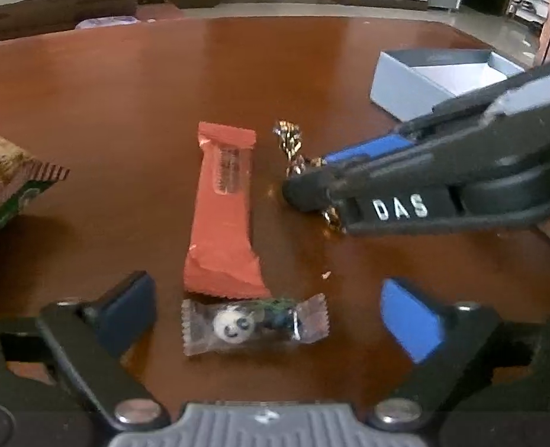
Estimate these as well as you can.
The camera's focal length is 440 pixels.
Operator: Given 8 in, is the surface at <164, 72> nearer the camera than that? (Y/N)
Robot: N.
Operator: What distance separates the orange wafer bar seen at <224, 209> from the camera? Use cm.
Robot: Around 19.9 cm.
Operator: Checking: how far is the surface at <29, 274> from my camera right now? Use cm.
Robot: Around 16.6 cm.
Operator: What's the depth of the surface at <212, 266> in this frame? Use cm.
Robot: Around 17.2 cm.
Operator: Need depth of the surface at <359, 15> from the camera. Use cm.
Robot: Around 244.7 cm.
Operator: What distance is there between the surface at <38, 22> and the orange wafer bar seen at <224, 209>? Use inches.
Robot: Around 65.5 in.
